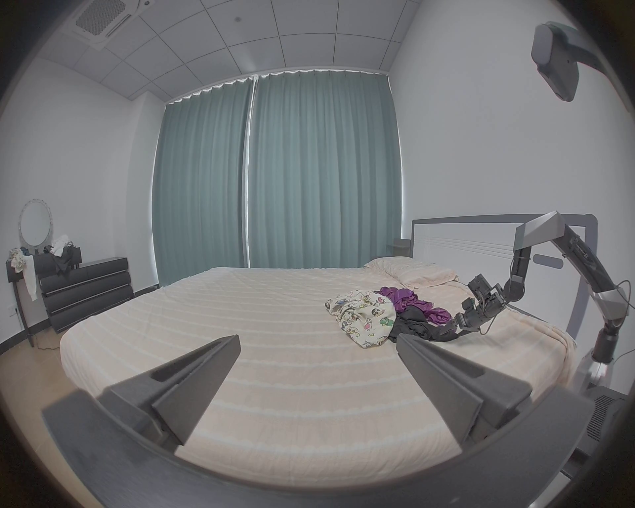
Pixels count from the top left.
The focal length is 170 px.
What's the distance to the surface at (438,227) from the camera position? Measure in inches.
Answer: About 45.5 inches
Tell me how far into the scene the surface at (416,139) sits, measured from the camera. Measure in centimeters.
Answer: About 135.4 centimeters
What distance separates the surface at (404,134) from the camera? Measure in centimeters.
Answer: About 155.9 centimeters
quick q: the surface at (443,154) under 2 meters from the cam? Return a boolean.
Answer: True
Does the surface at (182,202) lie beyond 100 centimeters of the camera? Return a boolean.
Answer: True
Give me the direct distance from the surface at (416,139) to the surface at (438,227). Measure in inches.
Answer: About 37.2 inches
